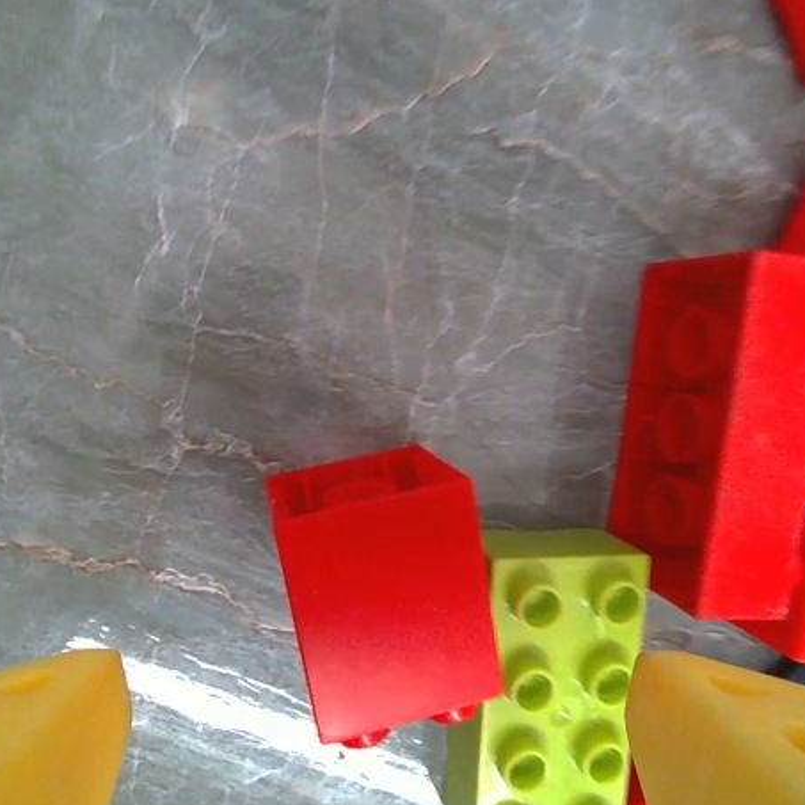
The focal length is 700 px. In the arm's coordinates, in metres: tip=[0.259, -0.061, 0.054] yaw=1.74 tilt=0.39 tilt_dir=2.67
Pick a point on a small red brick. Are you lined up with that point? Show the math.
Small red brick: pixel (384, 592)
Spot straight below the gripper: (354, 636)
Gap right in the image ≈ 0.005 m
Gap up in the image ≈ 0.006 m
Image right, in the arm's axes = (cos(yaw), sin(yaw)) = (cos(1.74), sin(1.74)) = (-0.168, 0.986)
Image up, in the arm's axes = (-sin(yaw), cos(yaw)) = (-0.986, -0.168)
Move = gap right · image right + gap up · image up = 0.005 · (-0.168, 0.986) + 0.006 · (-0.986, -0.168) = (-0.007, 0.004) m
New position = tip + move = (0.259, -0.061) + (-0.007, 0.004) = (0.252, -0.057) m
Length of the move = √((-0.007)² + 0.004²) = 0.008 m
Lined up (within 0.02 m)? 0.008 < 0.02, so yes
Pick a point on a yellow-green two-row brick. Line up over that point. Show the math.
Yellow-green two-row brick: pixel (555, 692)
Spot straight below the gripper: (354, 636)
Gap right in the image ≈ 0.039 m
Gap up in the image ≈ -0.020 m
Image right, in the arm's axes = (cos(yaw), sin(yaw)) = (cos(1.74), sin(1.74)) = (-0.168, 0.986)
Image up, in the arm's axes = (-sin(yaw), cos(yaw)) = (-0.986, -0.168)
Move = gap right · image right + gap up · image up = 0.039 · (-0.168, 0.986) + (-0.020) · (-0.986, -0.168) = (0.013, 0.042) m
New position = tip + move = (0.259, -0.061) + (0.013, 0.042) = (0.272, -0.019) m
Length of the move = √(0.013² + 0.042²) = 0.044 m
Lined up already (within 0.02 m)? 0.044 ≥ 0.02, so no
